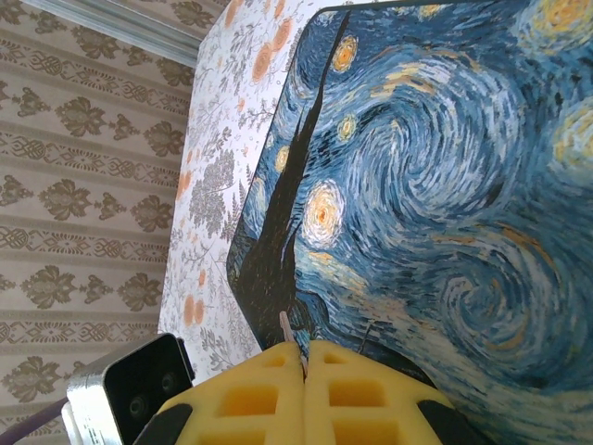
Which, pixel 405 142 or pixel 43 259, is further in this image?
pixel 43 259

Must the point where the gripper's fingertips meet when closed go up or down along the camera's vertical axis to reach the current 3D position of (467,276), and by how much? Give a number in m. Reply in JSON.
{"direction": "up", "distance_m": 0.024}

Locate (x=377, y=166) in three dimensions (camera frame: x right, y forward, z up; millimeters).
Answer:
(22, 104, 16)

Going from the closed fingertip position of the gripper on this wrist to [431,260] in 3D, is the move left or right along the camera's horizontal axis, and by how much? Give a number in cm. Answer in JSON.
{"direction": "right", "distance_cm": 3.0}

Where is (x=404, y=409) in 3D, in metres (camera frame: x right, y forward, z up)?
(0.018, 0.061, -0.032)

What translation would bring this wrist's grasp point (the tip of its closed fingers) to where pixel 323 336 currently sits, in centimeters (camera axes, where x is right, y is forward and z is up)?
(0.6, 1.9, 0.0)

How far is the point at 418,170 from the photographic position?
0.299 feet

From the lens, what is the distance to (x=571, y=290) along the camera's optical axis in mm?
60

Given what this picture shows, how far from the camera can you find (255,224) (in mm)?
163

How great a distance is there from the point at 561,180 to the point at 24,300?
0.690 meters

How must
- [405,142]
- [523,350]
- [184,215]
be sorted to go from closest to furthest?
[523,350] → [405,142] → [184,215]

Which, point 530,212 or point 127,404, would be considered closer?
point 530,212

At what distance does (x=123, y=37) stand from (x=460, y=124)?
28.41 inches

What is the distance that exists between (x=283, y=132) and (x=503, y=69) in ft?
0.294

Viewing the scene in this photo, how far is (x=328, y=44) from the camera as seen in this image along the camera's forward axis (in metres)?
0.132

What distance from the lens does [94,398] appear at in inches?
5.59

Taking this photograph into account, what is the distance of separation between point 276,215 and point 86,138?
0.594m

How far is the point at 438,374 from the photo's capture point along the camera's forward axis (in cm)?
7.8

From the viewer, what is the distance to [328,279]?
0.115 metres

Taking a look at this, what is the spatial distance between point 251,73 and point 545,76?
37.0 centimetres

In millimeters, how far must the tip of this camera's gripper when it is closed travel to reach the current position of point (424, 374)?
30

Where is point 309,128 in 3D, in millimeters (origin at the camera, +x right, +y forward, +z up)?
(4, 136, 35)

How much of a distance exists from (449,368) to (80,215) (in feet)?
2.153

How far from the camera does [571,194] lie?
0.062 m

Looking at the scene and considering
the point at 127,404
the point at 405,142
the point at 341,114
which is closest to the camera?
the point at 405,142

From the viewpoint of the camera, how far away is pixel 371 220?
10.3 cm

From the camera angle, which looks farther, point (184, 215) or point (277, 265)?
point (184, 215)
